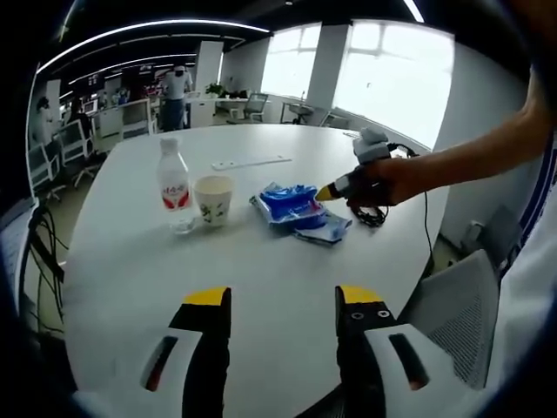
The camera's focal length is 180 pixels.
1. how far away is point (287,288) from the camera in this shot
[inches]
Around 10.0 in.
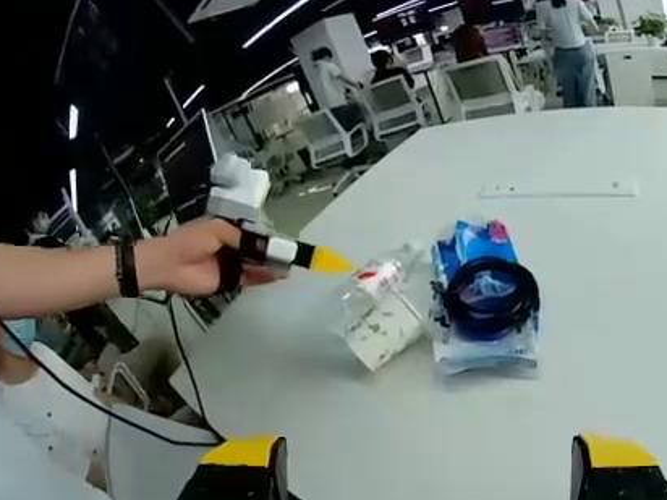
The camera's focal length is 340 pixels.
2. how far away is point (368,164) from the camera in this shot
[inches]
Around 139.3 in.
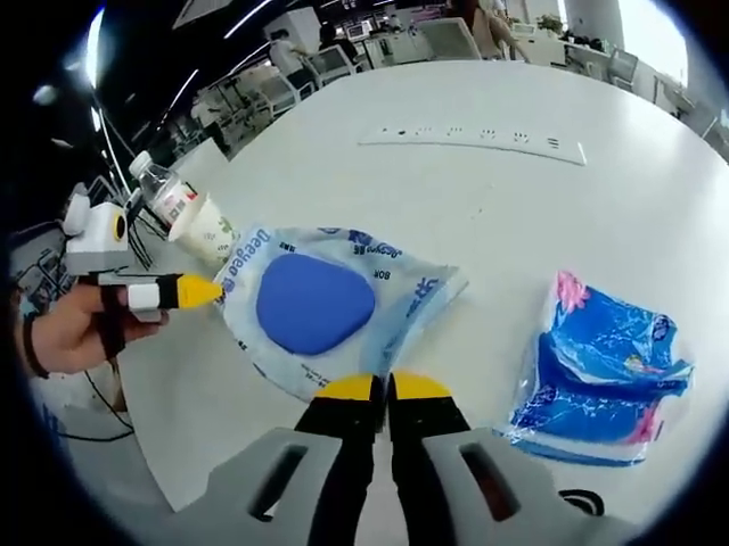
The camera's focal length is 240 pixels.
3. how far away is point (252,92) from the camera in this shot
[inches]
Around 124.3 in.
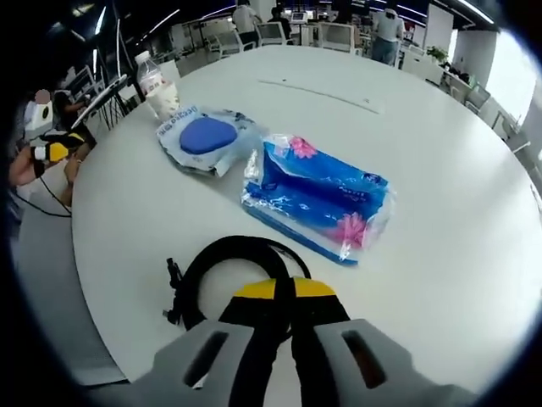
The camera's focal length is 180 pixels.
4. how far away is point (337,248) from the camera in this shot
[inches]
Around 5.7 in.
